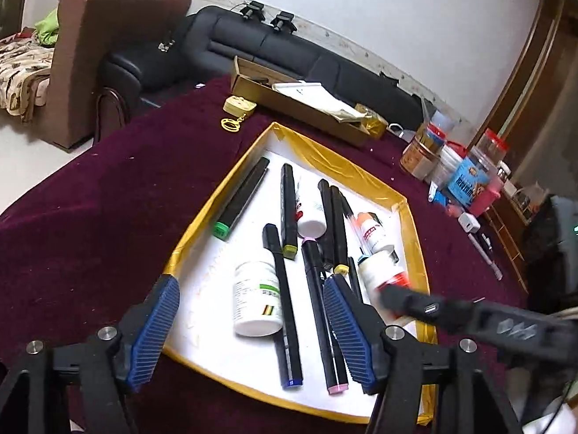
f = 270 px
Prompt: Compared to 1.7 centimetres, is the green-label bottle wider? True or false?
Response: True.

